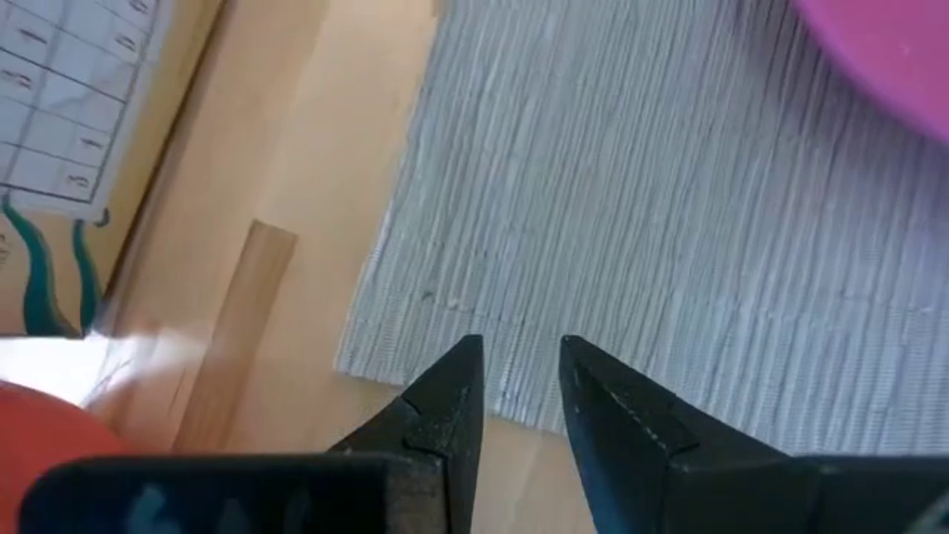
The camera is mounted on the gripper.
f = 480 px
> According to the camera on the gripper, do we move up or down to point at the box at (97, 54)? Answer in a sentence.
In the camera picture, the vertical way to aim at the box is up.
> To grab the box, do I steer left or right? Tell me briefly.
Measured against the claw, the box lies left.
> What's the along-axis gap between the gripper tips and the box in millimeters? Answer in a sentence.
Measured along the approach axis, the fingertips are short of the box by 83 millimeters.
